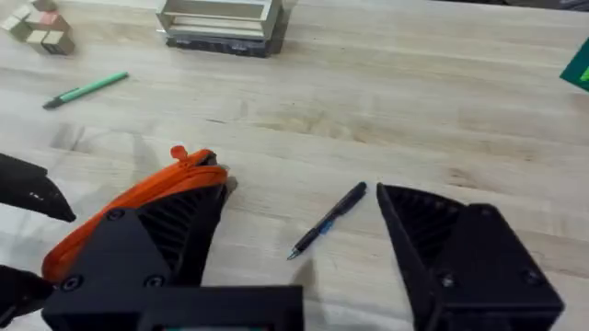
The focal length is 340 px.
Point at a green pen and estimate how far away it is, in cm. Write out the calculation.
Position in the image: (86, 88)
Edges: (43, 107), (127, 71)
Span in the image = sqrt((127 - 43)^2 + (107 - 71)^2) = 91 px
Physical span ≈ 14.7 cm
Distance from the camera = focal length * physical span / span in the image = 340 * 14.7 / 91 = 54.9 cm
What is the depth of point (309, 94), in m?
0.542
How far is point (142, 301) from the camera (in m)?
0.099
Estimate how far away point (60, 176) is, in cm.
50.8
